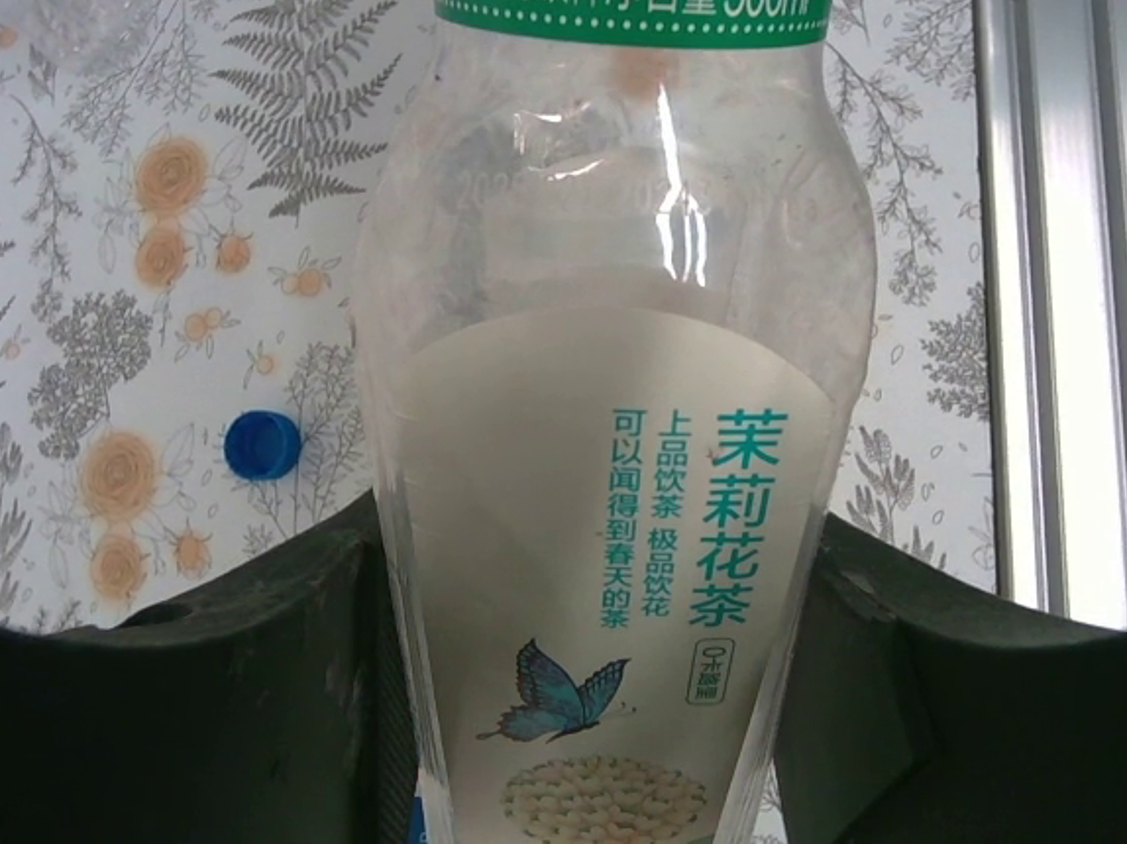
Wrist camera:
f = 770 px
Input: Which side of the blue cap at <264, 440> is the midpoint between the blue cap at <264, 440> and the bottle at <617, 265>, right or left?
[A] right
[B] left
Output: [A]
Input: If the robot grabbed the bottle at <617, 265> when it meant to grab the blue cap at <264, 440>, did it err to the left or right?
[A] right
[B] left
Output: [A]
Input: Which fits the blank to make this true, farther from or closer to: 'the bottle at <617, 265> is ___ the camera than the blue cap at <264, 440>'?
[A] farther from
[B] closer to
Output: [B]
